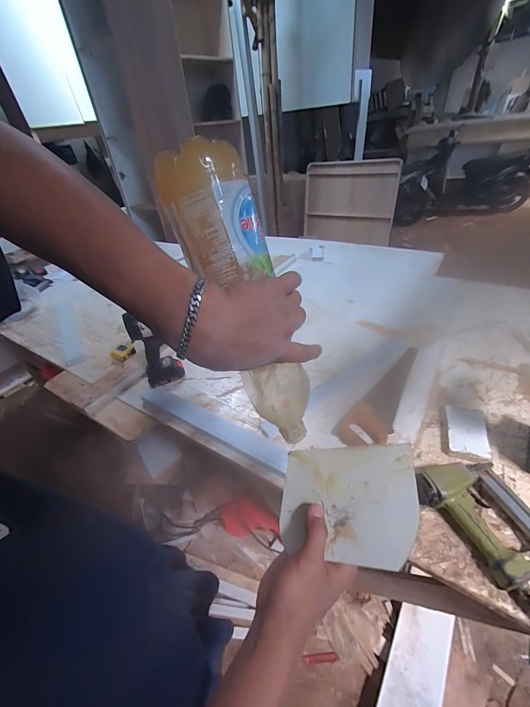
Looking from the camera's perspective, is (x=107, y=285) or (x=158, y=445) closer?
(x=107, y=285)

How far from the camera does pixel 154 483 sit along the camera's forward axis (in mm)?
1401

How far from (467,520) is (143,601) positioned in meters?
0.530

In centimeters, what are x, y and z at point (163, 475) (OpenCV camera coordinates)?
(-48.2, 58.2, 141.0)

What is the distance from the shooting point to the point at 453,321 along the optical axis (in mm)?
1062

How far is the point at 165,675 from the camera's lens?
29.1 centimetres

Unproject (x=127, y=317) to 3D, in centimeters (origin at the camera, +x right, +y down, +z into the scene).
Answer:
(-37.8, -9.9, 81.5)

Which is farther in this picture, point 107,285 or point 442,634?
point 442,634

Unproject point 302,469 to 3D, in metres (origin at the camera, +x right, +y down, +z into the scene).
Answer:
(0.048, 0.149, 0.381)

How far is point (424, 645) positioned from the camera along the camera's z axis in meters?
0.901

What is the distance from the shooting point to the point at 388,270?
4.995ft

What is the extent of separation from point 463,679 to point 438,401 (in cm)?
87.7

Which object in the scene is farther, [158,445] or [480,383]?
[158,445]

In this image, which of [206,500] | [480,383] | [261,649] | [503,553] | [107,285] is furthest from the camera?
[206,500]

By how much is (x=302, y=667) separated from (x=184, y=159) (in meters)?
1.415

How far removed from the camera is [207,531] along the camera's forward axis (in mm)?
1303

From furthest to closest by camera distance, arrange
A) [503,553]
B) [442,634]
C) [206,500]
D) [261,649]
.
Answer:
[206,500] > [442,634] > [503,553] > [261,649]

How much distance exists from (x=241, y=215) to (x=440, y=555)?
633 mm

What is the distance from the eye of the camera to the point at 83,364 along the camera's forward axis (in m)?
1.091

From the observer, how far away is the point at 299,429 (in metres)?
0.368

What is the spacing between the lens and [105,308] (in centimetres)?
146.9

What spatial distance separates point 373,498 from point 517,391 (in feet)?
2.416

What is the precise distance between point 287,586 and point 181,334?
24.7 cm
